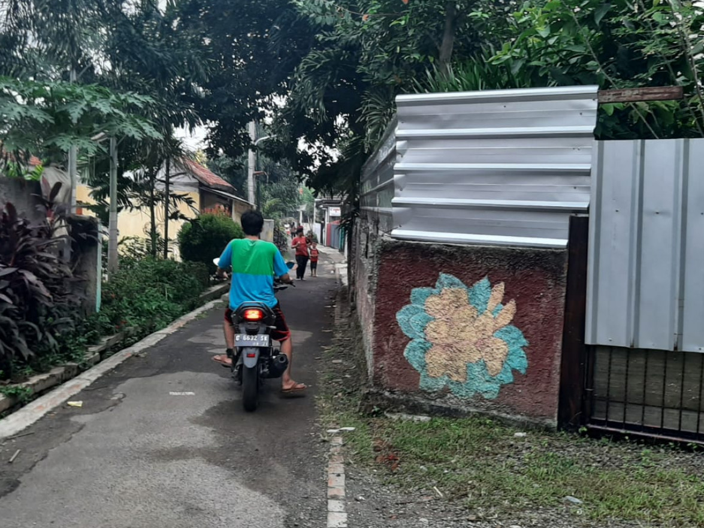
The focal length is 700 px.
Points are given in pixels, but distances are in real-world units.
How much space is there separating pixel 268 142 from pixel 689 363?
14000 mm

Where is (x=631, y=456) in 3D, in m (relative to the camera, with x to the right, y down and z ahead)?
(1.83, 1.27, 4.66)

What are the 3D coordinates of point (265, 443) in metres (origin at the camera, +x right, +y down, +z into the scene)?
(-0.64, 1.33, 5.23)

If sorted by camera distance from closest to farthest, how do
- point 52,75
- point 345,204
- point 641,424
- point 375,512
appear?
point 375,512, point 641,424, point 52,75, point 345,204

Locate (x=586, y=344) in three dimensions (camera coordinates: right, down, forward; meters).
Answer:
(1.64, 0.56, 4.96)

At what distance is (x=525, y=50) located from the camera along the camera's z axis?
6.90m

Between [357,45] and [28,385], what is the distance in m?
9.64

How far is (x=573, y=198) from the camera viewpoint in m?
4.98

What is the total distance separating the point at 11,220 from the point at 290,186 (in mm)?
44548

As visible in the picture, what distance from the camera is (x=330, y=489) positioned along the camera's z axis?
14.3 ft

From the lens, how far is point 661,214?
4714mm

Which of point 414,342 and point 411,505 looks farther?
point 414,342

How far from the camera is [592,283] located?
4.91m

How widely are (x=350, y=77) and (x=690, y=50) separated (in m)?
9.34

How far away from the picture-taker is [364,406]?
5763mm

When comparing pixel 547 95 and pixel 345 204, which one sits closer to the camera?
pixel 547 95

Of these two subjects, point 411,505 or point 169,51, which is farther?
point 169,51

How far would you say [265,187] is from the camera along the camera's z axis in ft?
155

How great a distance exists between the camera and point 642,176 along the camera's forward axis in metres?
4.78

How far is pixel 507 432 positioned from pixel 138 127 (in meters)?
6.64

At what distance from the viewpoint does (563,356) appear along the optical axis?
504 cm

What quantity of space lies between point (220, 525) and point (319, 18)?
38.7 feet

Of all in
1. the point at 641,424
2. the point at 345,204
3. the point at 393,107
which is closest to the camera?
the point at 641,424
